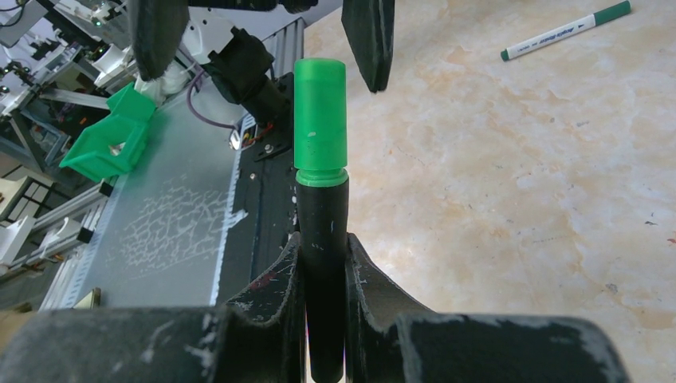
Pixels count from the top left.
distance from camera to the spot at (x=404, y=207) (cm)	36.9
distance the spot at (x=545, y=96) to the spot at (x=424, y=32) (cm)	23.0
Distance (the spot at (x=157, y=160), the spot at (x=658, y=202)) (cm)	79.9
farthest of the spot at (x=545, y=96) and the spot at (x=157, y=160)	spot at (x=157, y=160)
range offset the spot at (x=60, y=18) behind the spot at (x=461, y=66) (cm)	79.1
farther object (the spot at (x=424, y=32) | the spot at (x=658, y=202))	spot at (x=424, y=32)
